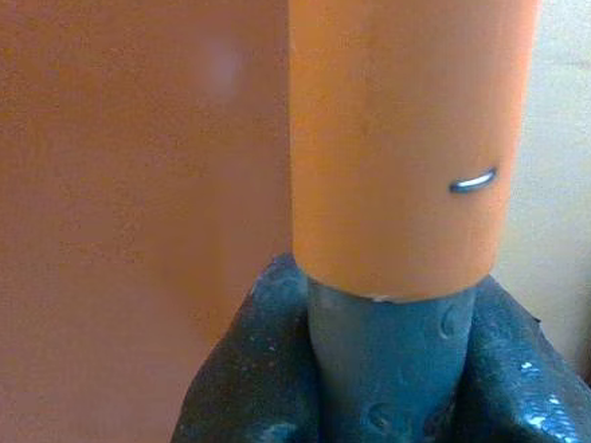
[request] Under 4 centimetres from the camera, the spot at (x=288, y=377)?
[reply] No.
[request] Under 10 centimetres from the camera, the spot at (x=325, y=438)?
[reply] Yes.
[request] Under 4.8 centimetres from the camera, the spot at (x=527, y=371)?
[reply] No.
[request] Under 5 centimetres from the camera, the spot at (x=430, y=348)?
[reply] No.
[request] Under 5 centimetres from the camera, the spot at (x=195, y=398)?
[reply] No.
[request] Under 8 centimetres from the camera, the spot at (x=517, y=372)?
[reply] Yes.
